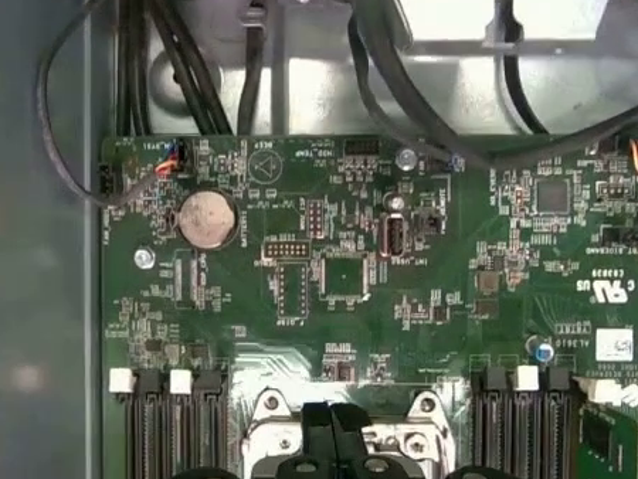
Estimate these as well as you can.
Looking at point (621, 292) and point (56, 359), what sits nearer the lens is point (56, 359).
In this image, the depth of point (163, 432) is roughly 0.204 m.
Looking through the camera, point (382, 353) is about 0.205 m away.
